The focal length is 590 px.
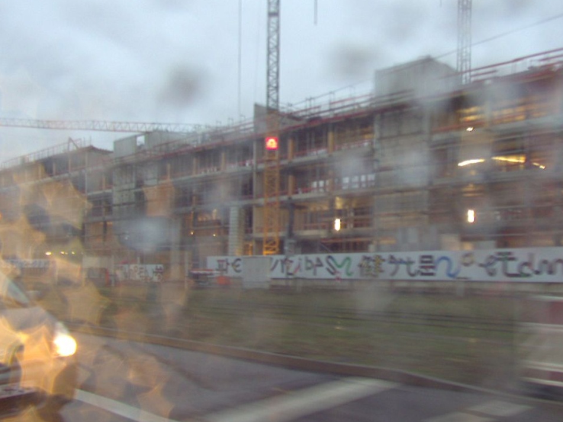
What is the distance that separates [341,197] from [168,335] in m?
44.9

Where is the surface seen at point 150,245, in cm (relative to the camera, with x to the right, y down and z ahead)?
(-1750, 457, 7931)

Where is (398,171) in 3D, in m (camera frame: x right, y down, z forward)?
(10.51, -3.39, 52.89)

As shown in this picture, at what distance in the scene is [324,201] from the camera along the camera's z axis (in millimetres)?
56840

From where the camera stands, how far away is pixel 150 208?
79713 mm

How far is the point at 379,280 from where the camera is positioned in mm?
44767

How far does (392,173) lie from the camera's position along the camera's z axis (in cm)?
5344

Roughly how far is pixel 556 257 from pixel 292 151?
33304 millimetres

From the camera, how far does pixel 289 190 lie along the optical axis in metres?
62.0

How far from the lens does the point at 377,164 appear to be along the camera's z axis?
54488mm

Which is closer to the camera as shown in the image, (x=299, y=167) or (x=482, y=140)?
(x=482, y=140)

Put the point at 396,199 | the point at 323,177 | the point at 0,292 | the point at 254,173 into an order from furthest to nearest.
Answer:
the point at 254,173 > the point at 323,177 > the point at 396,199 > the point at 0,292

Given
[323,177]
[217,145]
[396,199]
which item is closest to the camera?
[396,199]

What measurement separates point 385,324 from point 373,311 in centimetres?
498

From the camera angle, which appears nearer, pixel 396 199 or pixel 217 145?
pixel 396 199

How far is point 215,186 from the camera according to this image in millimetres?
74102

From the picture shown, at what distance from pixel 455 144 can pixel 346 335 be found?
1635 inches

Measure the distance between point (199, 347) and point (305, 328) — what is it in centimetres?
355

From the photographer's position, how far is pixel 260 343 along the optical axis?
9.85 metres

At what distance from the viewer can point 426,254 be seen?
137 ft

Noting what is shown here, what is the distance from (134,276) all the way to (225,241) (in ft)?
44.8

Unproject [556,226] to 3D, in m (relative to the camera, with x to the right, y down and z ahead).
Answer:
(20.21, 1.10, 42.96)

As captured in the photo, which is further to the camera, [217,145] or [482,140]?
[217,145]
